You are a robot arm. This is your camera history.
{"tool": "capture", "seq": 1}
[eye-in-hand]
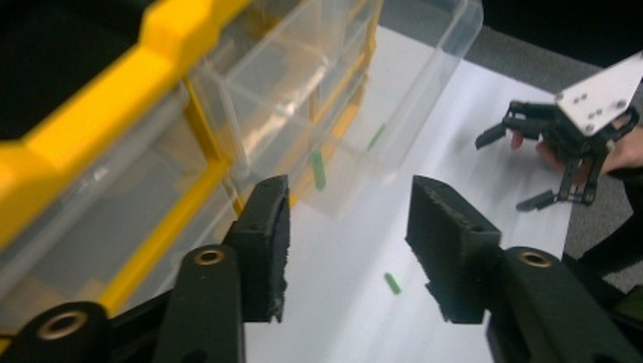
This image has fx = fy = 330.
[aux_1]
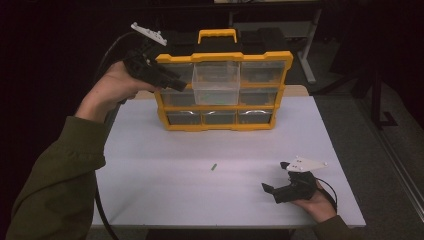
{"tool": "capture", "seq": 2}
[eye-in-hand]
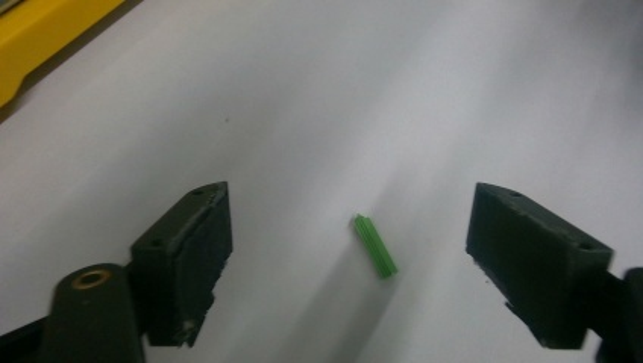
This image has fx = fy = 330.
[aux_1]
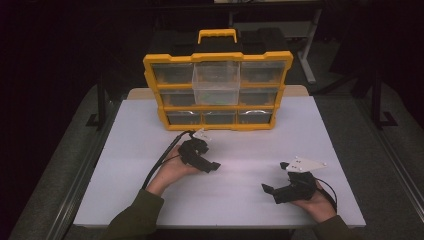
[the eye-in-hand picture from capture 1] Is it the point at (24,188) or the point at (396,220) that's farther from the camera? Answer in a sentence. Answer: I think the point at (396,220).
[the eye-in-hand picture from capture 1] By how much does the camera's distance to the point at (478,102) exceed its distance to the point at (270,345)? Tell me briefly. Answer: Roughly 166 mm.
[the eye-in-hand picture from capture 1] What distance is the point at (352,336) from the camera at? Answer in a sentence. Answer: I'd say 366 mm.
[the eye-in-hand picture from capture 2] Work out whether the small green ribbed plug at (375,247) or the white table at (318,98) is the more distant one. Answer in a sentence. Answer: The white table is further.
